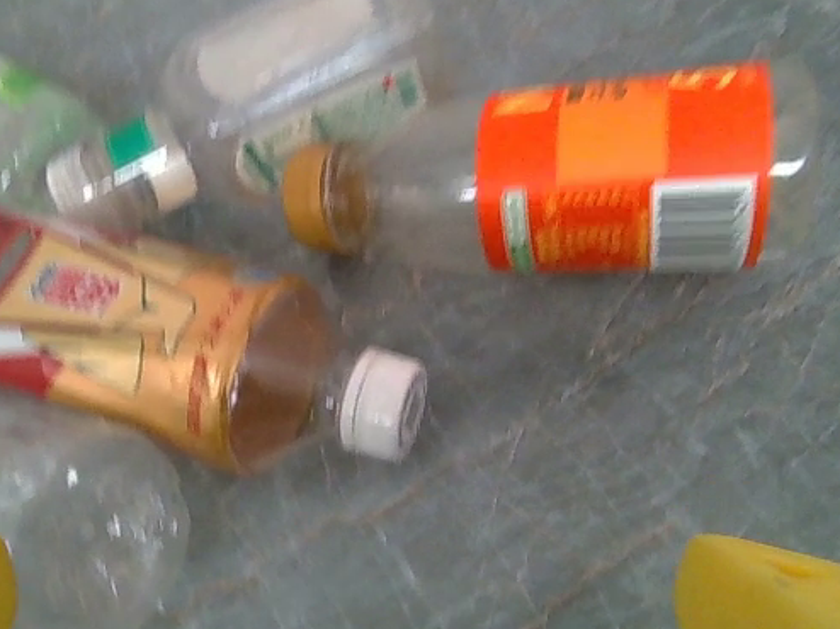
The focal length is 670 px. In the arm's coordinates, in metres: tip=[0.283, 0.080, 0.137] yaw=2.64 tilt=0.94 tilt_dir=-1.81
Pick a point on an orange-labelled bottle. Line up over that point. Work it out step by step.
Orange-labelled bottle: pixel (623, 169)
Where the gripper would land: (478, 597)
Gap right in the picture: about 0.057 m
Gap up in the picture: about 0.104 m
Picture right, in the arm's axes = (cos(yaw), sin(yaw)) = (cos(2.64), sin(2.64)) = (-0.877, 0.481)
Picture up, in the arm's axes = (-sin(yaw), cos(yaw)) = (-0.481, -0.877)
Move = gap right * picture right + gap up * picture up = 0.057 * (-0.877, 0.481) + 0.104 * (-0.481, -0.877) = (-0.100, -0.064) m
New position = tip + move = (0.283, 0.080) + (-0.100, -0.064) = (0.183, 0.016) m
Distance to move = sqrt((-0.100)^2 + (-0.064)^2) = 0.119 m
Already lined up (within 0.02 m)? 0.119 >= 0.02, so no
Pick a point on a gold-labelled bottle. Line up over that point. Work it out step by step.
Gold-labelled bottle: pixel (123, 347)
Where the gripper would land: (478, 597)
Gap right in the picture: about -0.088 m
Gap up in the picture: about 0.067 m
Picture right, in the arm's axes = (cos(yaw), sin(yaw)) = (cos(2.64), sin(2.64)) = (-0.877, 0.481)
Picture up, in the arm's axes = (-sin(yaw), cos(yaw)) = (-0.481, -0.877)
Move = gap right * picture right + gap up * picture up = -0.088 * (-0.877, 0.481) + 0.067 * (-0.481, -0.877) = (0.045, -0.101) m
New position = tip + move = (0.283, 0.080) + (0.045, -0.101) = (0.328, -0.021) m
Distance to move = sqrt(0.045^2 + (-0.101)^2) = 0.111 m
Already lined up (within 0.02 m)? 0.111 >= 0.02, so no
